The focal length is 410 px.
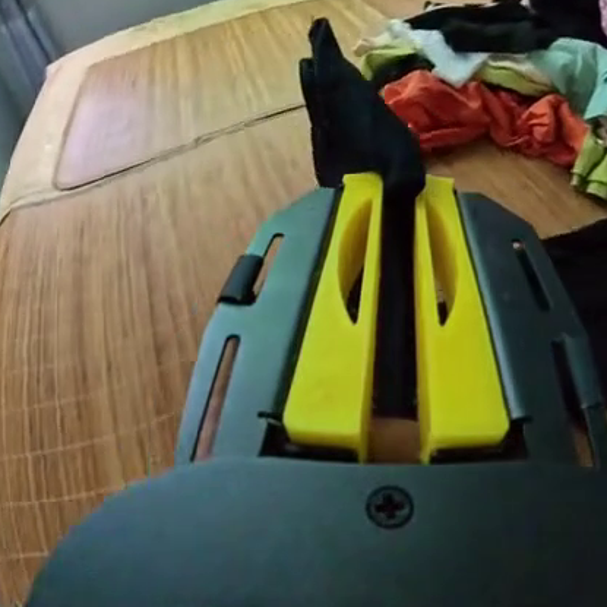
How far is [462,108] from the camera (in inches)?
26.30

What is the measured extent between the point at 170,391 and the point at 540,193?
66.6 cm

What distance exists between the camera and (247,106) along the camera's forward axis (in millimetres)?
888

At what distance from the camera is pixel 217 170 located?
2.597 feet

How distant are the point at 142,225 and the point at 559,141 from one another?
2.624ft

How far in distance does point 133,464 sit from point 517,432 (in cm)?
58.0

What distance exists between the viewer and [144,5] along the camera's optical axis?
5.800ft

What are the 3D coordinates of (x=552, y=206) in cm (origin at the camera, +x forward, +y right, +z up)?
(59.7, 41.5, 14.6)

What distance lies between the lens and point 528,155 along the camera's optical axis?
661mm

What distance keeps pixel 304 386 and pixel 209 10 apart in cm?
164.2

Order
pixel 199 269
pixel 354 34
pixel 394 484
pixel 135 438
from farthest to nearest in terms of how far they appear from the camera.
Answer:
pixel 354 34
pixel 199 269
pixel 135 438
pixel 394 484

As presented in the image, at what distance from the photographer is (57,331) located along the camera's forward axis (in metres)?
0.662

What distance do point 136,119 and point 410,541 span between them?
3.643ft

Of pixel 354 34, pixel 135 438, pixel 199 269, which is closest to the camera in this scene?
pixel 135 438

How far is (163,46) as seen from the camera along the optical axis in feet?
3.835

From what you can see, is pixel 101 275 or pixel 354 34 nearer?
pixel 101 275

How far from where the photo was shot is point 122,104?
1003mm

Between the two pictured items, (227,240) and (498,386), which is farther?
(227,240)

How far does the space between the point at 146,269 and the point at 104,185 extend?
285mm

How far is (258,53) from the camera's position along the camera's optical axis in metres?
1.020

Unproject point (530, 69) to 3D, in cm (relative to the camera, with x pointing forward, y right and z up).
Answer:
(61.7, 42.8, 43.3)

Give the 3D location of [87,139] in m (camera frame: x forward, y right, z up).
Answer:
(0.944, -0.571, 0.375)

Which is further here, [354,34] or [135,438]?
[354,34]
